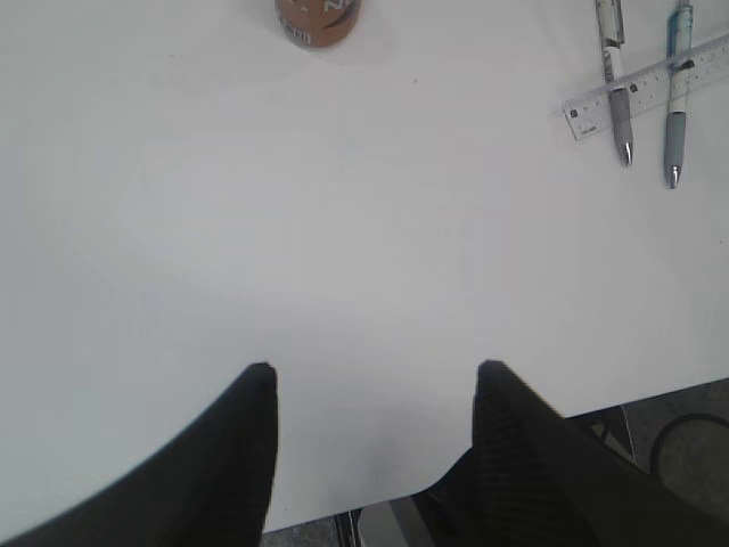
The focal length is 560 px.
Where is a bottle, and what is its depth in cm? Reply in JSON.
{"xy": [314, 23], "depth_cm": 35.8}
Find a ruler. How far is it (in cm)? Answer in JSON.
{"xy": [586, 111], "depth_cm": 41.3}
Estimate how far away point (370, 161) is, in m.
0.394
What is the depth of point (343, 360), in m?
0.383
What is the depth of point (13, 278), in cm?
36.5
